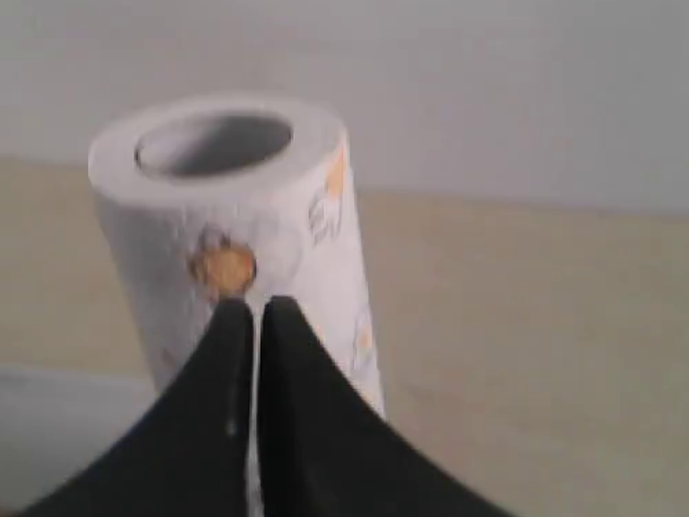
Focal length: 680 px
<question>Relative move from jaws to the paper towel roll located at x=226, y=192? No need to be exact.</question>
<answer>Left by 8 millimeters; up by 2 millimeters; forward by 64 millimeters.</answer>
